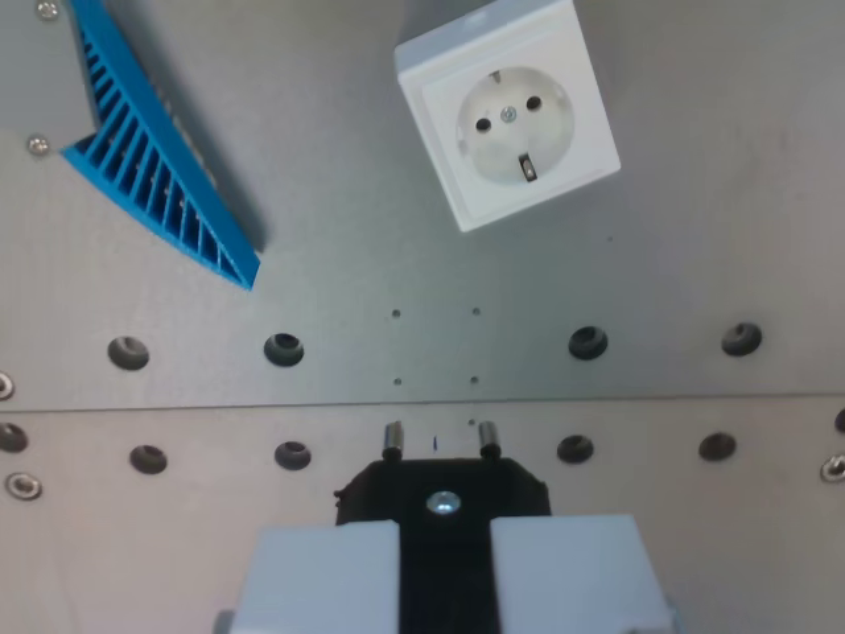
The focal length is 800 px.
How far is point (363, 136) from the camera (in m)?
0.322
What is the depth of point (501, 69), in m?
0.262
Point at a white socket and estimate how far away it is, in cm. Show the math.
Location: (499, 89)
Opposite edges: (424, 139), (592, 72)
Size in the image = sqrt((592 - 424)**2 + (139 - 72)**2) = 181 px
Actual size ~ 5.9 cm
Distance = focal length * actual size / size in the image = 800 * 5.9 / 181 = 26.1 cm
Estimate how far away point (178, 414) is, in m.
0.383
